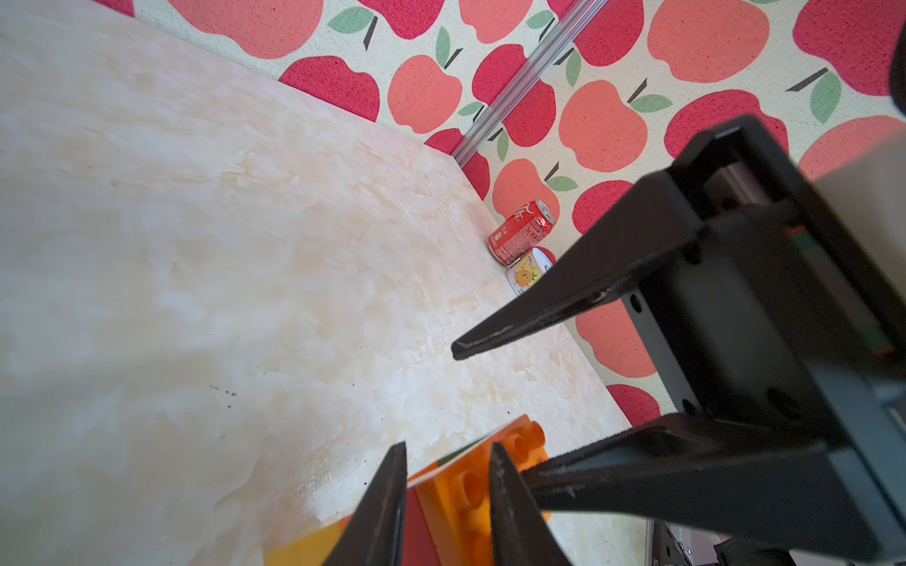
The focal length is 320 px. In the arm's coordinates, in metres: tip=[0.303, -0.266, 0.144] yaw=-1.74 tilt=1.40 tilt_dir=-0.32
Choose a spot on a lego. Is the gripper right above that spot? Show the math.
Lego: pixel (463, 495)
Spot straight below the gripper: (446, 456)
Gap right in the picture ≈ 0.004 m
Gap up in the picture ≈ -0.010 m
Picture right, in the arm's axes = (cos(yaw), sin(yaw)) = (cos(-1.74), sin(-1.74)) = (-0.168, -0.986)
Picture up, in the arm's axes = (-sin(yaw), cos(yaw)) = (0.986, -0.168)
Move = gap right × picture right + gap up × picture up = 0.004 × (-0.168, -0.986) + (-0.010) × (0.986, -0.168) = (-0.011, -0.002) m
Target = tip + move = (0.303, -0.266) + (-0.011, -0.002) = (0.292, -0.268) m
Length of the move = √((-0.011)² + (-0.002)²) = 0.011 m
Lined up (within 0.02 m)? 0.011 < 0.02, so yes
